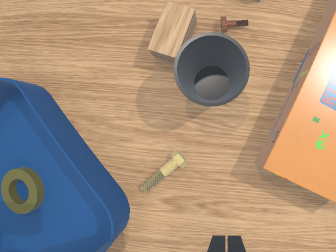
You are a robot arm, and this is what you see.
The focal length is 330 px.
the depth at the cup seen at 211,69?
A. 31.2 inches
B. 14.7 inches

B. 14.7 inches

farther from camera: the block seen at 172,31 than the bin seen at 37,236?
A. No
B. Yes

A. No

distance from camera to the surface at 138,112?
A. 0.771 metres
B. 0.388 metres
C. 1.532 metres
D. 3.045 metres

B. 0.388 metres

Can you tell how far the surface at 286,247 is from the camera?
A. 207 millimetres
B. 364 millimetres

B. 364 millimetres

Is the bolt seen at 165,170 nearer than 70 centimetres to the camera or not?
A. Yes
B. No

A. Yes

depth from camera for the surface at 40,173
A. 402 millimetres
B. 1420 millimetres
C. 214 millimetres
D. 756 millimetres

A. 402 millimetres

